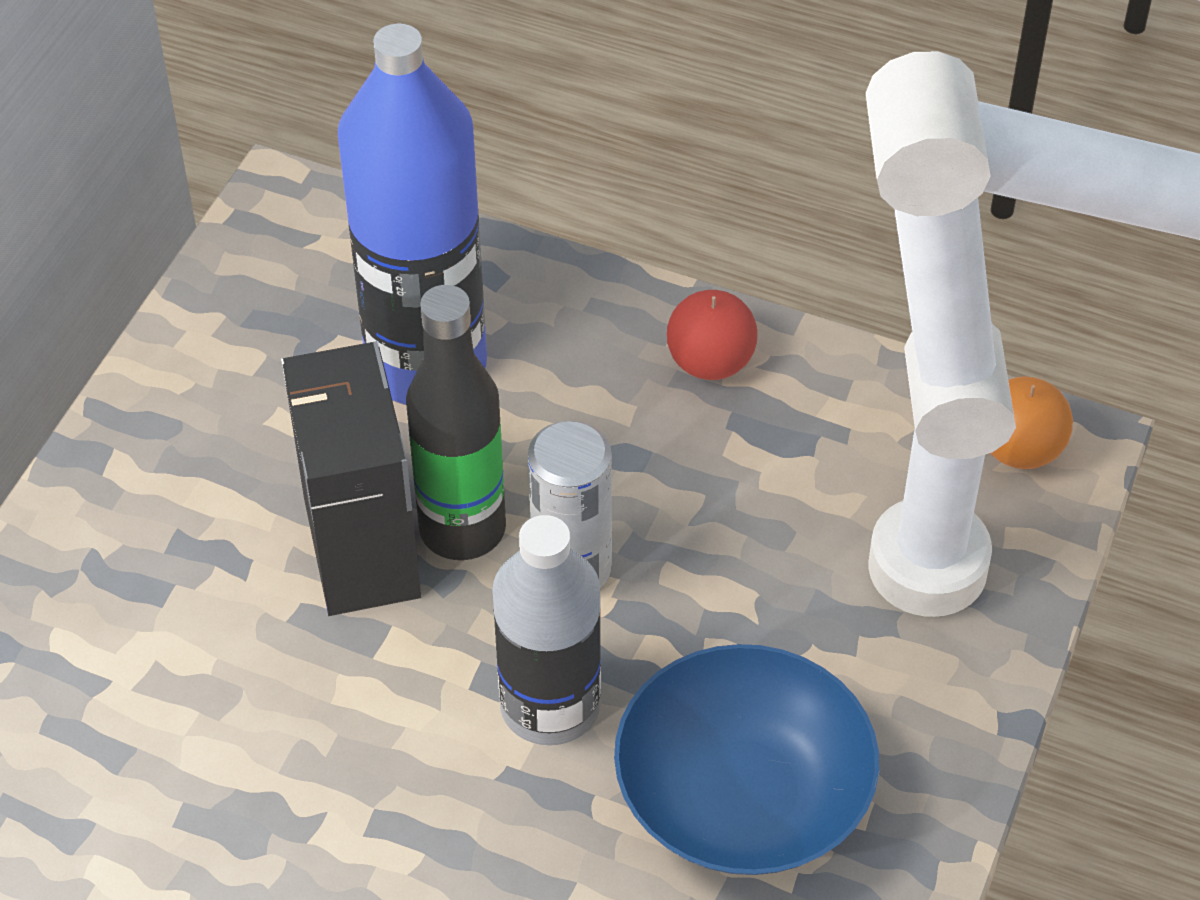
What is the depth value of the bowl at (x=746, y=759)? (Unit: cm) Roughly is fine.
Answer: 160 cm
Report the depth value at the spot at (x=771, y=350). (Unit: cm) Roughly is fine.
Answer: 181 cm
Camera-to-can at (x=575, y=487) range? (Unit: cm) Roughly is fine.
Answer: 158 cm
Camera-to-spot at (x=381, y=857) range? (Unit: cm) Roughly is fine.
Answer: 156 cm
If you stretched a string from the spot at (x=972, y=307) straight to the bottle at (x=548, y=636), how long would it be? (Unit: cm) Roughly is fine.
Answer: 32 cm
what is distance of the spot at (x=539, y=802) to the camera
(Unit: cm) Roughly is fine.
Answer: 159 cm
